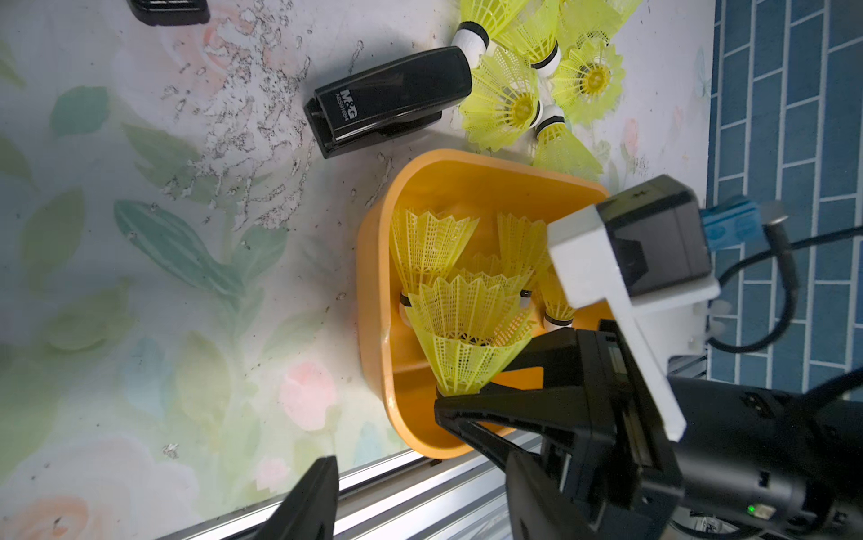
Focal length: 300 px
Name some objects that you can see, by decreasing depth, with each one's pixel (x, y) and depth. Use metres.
black plastic object: [407, 95]; 0.179 m
black plastic object: [606, 455]; 0.132 m
black plastic object: [654, 228]; 0.102 m

